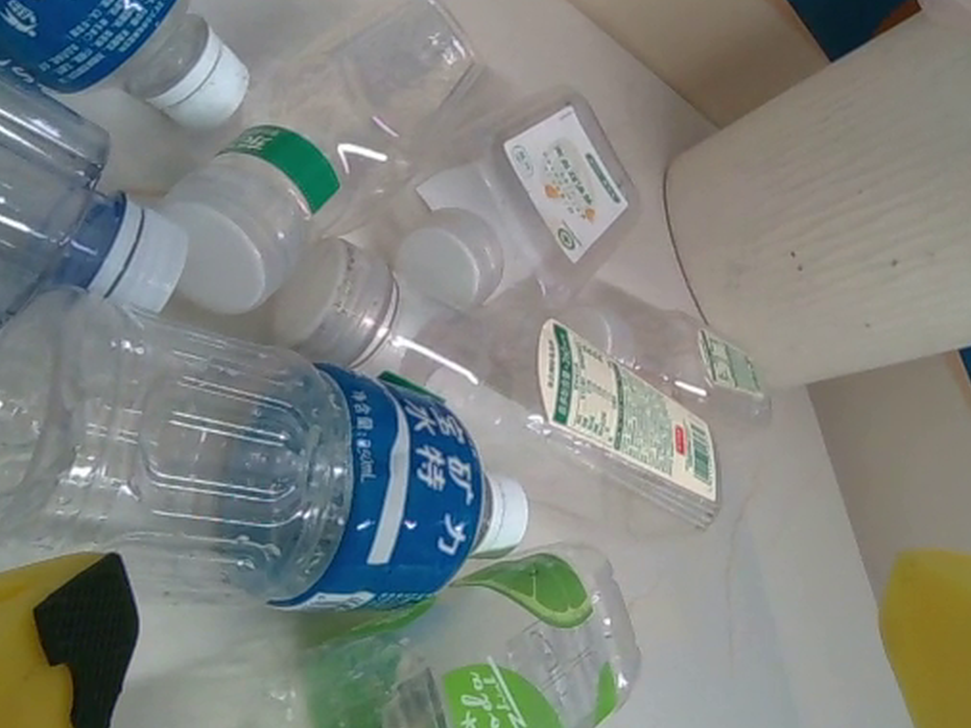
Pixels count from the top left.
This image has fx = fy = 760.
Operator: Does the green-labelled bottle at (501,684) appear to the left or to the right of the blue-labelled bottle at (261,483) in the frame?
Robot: right
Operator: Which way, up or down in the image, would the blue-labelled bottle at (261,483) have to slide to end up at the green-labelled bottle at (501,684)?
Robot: down
